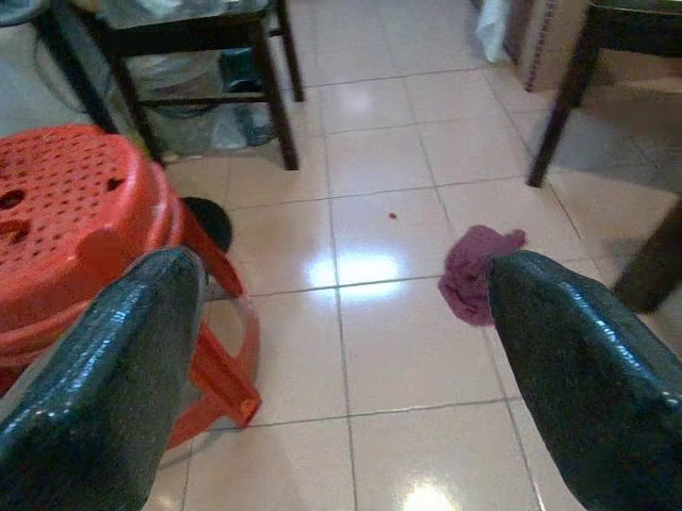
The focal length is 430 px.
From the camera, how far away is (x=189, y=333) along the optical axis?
3.62 inches

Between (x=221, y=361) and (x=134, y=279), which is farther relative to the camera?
(x=221, y=361)

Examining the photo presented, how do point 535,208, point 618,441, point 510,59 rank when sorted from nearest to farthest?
1. point 618,441
2. point 535,208
3. point 510,59

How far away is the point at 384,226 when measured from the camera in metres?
0.993

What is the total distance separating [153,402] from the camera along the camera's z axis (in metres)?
0.072

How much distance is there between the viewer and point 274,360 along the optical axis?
2.728 ft

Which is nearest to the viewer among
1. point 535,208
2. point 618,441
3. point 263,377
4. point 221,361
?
point 618,441

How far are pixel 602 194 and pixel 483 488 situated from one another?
70.1cm

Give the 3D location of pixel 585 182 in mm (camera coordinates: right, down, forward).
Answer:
(573, -155, 1013)

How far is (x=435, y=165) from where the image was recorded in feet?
3.610

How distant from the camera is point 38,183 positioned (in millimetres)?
496

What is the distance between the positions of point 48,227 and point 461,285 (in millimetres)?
705

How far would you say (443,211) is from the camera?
3.285 feet

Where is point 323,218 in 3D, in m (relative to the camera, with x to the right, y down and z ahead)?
(-0.044, -0.071, 1.024)

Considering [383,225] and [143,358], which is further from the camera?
[383,225]

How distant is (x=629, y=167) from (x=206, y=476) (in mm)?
1123

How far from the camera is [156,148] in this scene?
109.0 centimetres

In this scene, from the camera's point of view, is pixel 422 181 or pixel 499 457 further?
pixel 422 181

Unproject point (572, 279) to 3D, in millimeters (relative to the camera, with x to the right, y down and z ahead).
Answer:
(41, 6, 76)

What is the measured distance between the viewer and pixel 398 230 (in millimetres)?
981

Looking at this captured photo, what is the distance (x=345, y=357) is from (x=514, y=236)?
1.471ft

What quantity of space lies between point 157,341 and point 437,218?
954 mm

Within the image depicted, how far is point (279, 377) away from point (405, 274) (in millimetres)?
330
